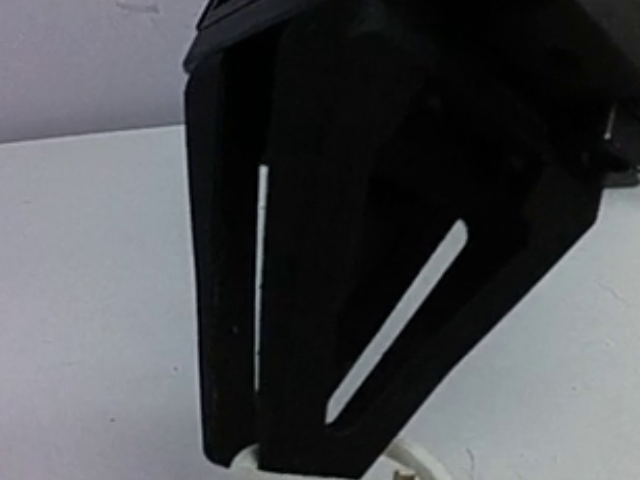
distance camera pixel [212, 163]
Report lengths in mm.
132
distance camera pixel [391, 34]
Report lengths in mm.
102
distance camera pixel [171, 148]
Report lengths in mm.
606
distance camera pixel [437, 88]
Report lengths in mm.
112
